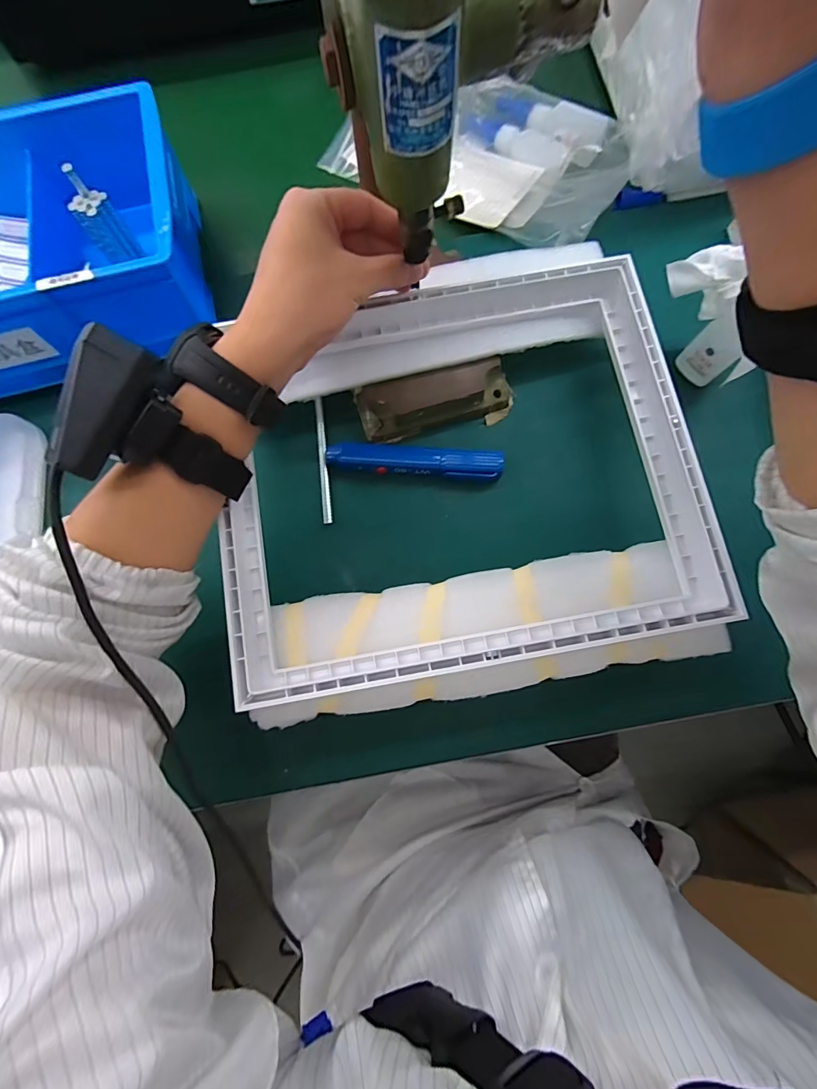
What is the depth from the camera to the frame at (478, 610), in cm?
30.3
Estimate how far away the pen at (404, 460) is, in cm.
35.2
